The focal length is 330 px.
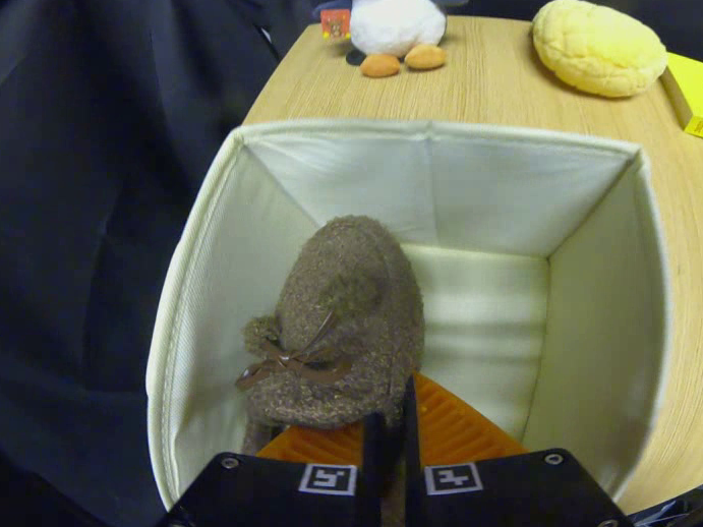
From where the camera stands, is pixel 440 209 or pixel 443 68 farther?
pixel 443 68

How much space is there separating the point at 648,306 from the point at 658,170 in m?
0.298

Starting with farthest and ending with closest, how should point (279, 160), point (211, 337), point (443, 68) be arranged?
point (443, 68), point (279, 160), point (211, 337)

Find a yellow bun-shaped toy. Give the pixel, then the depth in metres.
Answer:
(597,47), 0.201 metres

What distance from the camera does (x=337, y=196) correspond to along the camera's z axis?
20.7cm

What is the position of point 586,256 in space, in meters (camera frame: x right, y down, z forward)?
(0.134, -0.002, 0.159)

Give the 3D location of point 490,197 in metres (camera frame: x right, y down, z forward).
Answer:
(0.075, -0.040, 0.166)

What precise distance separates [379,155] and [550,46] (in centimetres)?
31.8

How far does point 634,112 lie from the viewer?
0.257m

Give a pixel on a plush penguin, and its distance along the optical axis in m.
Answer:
[392, 5], 0.275 m

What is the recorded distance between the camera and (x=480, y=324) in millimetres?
244

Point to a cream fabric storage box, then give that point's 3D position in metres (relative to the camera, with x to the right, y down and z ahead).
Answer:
(597, 270), at (0.129, 0.006, 0.142)

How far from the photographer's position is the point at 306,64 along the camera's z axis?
1.392 ft

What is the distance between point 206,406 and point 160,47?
0.789 metres

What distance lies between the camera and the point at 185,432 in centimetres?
12.8

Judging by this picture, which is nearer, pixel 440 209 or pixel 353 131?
pixel 353 131

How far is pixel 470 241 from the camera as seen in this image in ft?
0.775

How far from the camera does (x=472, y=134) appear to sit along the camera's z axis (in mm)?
120

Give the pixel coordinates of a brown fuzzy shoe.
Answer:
(344, 321)

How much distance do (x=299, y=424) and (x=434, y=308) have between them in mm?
179

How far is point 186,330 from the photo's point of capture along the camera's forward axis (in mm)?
137
